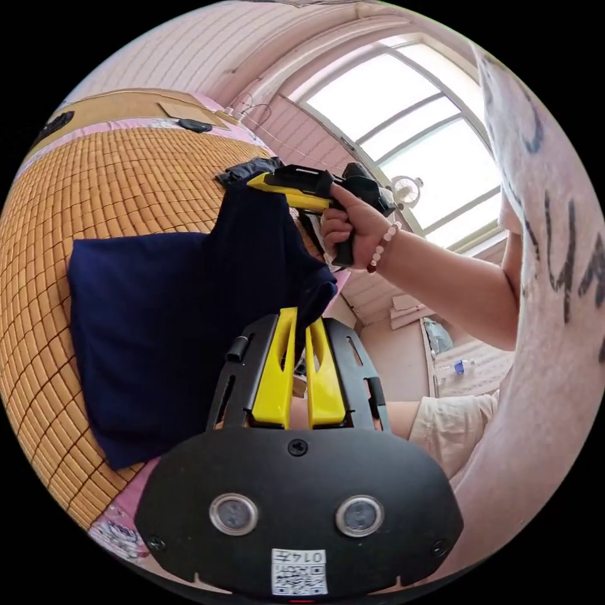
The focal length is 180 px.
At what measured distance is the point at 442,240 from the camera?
150.9cm

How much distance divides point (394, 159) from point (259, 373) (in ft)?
7.408

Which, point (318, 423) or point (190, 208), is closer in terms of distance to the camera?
point (318, 423)

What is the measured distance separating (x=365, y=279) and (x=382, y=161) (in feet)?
4.361

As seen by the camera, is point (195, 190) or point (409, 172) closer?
point (195, 190)

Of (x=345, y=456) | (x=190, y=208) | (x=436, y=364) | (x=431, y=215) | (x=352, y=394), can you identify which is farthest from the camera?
(x=431, y=215)

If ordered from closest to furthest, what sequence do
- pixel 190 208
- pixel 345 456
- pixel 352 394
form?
pixel 345 456 < pixel 352 394 < pixel 190 208

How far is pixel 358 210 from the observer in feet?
0.658

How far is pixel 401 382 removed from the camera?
1.137 meters

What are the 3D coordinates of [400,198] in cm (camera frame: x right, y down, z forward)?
(90.8, -103.9, 134.5)

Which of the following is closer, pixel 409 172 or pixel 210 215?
pixel 210 215

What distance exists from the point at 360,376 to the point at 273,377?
0.040 meters

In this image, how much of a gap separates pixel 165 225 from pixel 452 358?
1.610 meters

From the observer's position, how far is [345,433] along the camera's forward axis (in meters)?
0.049

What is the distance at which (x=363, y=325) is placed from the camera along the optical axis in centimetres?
212.6

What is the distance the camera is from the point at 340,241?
0.221 metres

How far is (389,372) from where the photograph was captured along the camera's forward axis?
1304 millimetres

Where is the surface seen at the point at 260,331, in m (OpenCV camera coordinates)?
(-0.025, 0.013, 0.098)

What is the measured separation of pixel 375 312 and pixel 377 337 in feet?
1.031

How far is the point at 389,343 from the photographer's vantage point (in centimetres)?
156.2

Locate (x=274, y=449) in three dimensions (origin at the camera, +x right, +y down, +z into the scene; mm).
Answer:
(-9, 44, 45)

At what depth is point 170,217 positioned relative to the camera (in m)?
0.316

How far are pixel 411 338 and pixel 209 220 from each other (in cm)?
161.2
